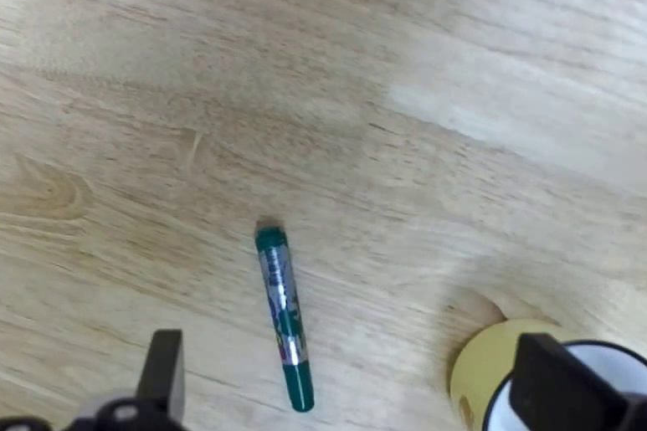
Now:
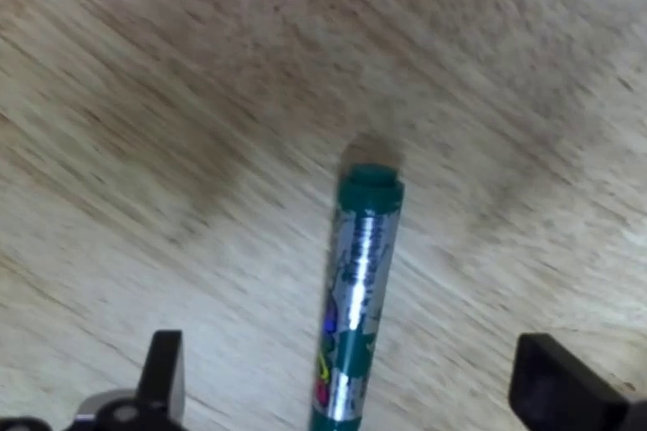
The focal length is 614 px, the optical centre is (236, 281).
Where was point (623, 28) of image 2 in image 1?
[361, 135]
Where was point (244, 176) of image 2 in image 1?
[210, 250]
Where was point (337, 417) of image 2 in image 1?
[294, 363]
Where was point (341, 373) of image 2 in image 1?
[287, 336]
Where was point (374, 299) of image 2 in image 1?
[289, 291]
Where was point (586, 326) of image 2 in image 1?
[411, 280]
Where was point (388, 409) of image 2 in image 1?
[325, 357]
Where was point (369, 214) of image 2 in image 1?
[271, 248]
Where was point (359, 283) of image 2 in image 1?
[279, 284]
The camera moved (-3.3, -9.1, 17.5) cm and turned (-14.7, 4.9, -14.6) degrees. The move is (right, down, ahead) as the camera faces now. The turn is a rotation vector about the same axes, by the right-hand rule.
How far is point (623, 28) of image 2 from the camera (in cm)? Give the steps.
In image 1: (361, 135)
Lens distortion: small
Corrected for the turn = (361, 135) rotated by (14.7, -4.9, 14.6) degrees = (373, -6)
Disparity in x = 373 − 623 = -250 px
Pixels from centre = 373 − 236 = 137 px
Depth = (focal length × move right − pixels from centre × move ahead) ÷ disparity = (614 × (-3.3) − 137 × 17.5) ÷ (-250) = (-2026.2 − 2397.5) ÷ (-250) = -4423.7 ÷ (-250) = 17.7 cm
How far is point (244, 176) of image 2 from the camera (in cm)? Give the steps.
In image 1: (210, 250)
Lens distortion: small
Corrected for the turn = (210, 250) rotated by (14.7, -4.9, 14.6) degrees = (185, 74)
Disparity in y = 74 − 176 = -102 px
Pixels from centre = 74 − 281 = -207 px
Depth = (focal length × move down − pixels from centre × move ahead) ÷ disparity = (614 × (-9.1) − (-207) × 17.5) ÷ (-102) = (-5587.4 − (-3622.5)) ÷ (-102) = -1964.9 ÷ (-102) = 19.3 cm
